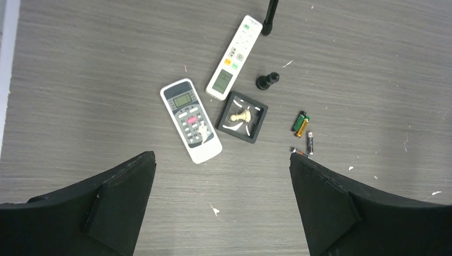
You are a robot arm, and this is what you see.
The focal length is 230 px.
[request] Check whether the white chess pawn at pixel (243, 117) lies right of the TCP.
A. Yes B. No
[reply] A
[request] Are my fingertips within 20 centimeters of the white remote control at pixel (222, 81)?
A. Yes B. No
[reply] B
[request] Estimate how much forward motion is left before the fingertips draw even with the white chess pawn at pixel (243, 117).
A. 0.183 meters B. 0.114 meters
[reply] A
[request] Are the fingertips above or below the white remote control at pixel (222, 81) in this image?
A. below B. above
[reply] A
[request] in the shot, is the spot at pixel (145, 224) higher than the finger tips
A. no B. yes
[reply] A
